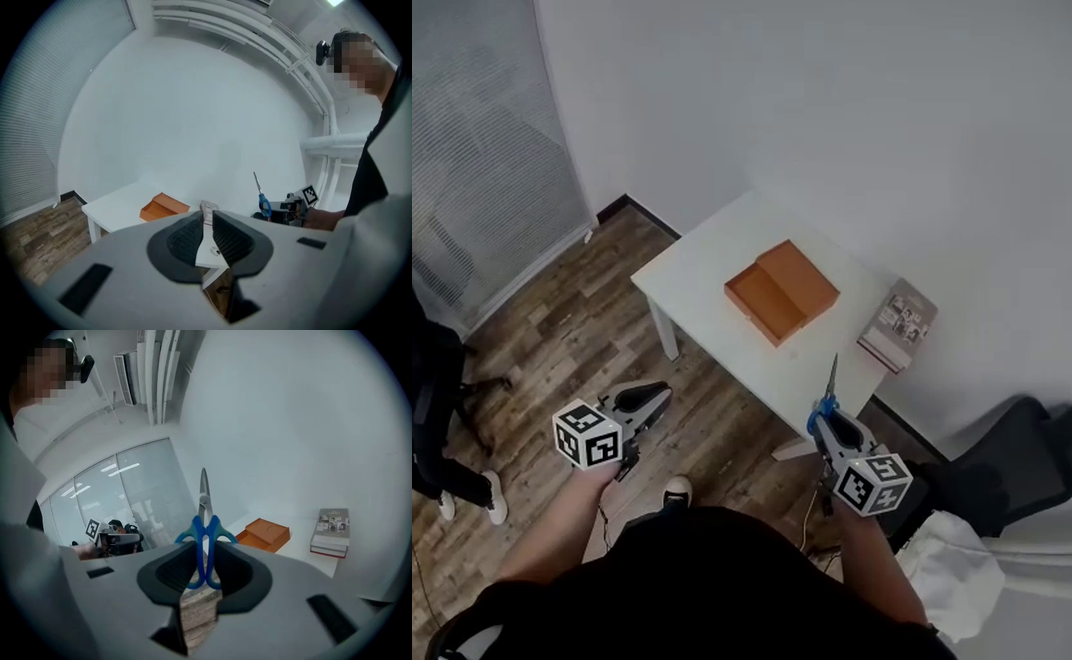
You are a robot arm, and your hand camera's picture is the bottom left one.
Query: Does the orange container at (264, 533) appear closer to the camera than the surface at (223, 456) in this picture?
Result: yes
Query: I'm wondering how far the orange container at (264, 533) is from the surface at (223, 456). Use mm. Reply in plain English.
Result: Going straight from the surface at (223, 456) to the orange container at (264, 533) covers 817 mm.
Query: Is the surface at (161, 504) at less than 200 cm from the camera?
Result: yes
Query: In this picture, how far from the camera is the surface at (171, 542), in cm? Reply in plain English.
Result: In camera coordinates, the surface at (171, 542) has a depth of 157.5 cm.
